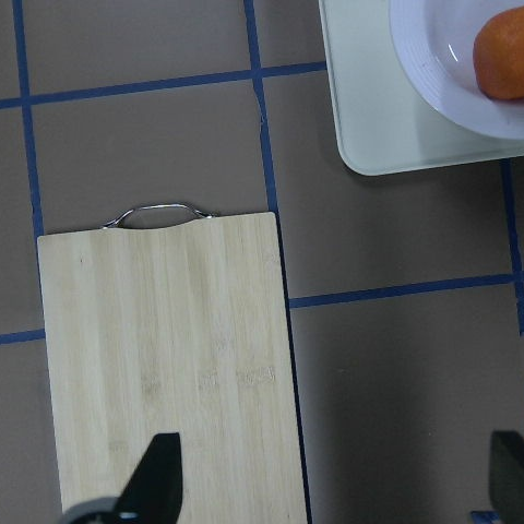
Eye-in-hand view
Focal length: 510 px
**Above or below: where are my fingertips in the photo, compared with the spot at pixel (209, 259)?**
below

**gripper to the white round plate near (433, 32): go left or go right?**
right

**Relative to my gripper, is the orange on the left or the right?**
right

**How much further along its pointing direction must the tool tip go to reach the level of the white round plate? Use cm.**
approximately 33.3 cm

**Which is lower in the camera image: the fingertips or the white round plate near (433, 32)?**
the fingertips

